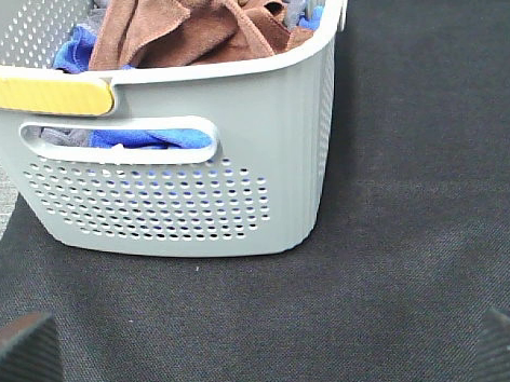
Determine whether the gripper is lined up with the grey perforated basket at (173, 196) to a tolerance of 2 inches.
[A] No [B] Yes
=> A
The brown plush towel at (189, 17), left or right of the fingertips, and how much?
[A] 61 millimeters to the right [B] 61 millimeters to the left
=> B
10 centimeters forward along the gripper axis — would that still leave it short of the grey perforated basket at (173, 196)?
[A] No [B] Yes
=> B
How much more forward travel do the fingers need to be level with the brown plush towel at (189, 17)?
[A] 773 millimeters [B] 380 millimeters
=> B
